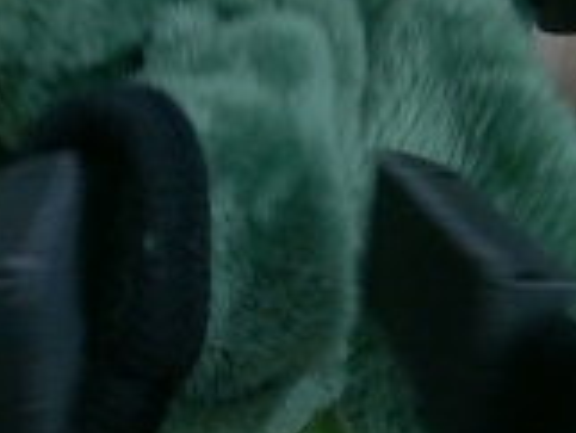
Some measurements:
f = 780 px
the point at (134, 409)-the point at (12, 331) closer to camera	The point at (12, 331).
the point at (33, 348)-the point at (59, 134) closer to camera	The point at (33, 348).
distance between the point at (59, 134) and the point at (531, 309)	0.060 m.
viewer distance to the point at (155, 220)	0.089 m.
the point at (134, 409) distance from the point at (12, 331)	0.027 m.
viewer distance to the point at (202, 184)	0.093 m.
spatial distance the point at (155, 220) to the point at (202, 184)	0.007 m.
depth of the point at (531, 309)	0.078 m.
